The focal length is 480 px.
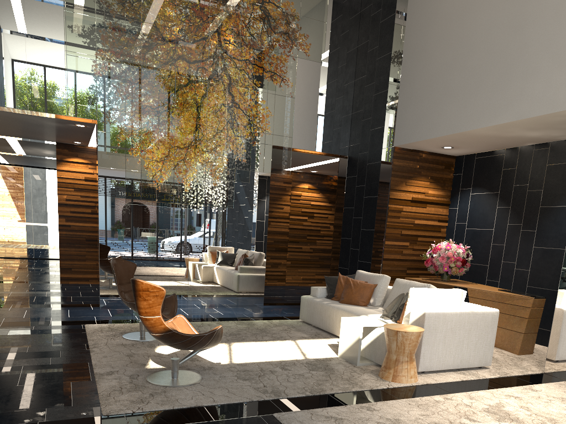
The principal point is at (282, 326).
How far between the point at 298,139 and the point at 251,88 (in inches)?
63.2

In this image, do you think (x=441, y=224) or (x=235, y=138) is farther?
(x=441, y=224)

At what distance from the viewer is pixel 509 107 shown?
221 inches

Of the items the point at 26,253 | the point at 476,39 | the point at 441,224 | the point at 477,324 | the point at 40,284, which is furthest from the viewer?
the point at 26,253

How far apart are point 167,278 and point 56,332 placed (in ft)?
8.13

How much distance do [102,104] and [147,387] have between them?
4.22m

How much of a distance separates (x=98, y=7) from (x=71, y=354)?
14.5ft

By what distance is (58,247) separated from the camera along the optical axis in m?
15.3

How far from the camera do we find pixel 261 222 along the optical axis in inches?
331

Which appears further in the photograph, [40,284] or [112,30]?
[40,284]

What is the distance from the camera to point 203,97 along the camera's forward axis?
670cm

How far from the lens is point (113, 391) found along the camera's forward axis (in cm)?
388

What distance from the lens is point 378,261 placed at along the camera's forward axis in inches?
318

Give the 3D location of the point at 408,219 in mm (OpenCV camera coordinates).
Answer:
(2111, -1797, 8002)

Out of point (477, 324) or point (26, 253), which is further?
point (26, 253)

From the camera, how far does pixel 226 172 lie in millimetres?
7047

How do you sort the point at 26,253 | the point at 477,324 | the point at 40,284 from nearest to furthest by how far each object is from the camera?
the point at 477,324, the point at 40,284, the point at 26,253

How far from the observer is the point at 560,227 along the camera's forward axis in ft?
21.2

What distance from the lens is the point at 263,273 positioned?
28.3 feet

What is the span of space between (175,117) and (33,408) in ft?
15.4

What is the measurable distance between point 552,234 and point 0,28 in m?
7.94

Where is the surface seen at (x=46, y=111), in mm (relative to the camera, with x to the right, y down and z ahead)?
(-3345, -3049, 6747)

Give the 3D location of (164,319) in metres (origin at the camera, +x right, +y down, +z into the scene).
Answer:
(-1.39, -0.08, 5.61)
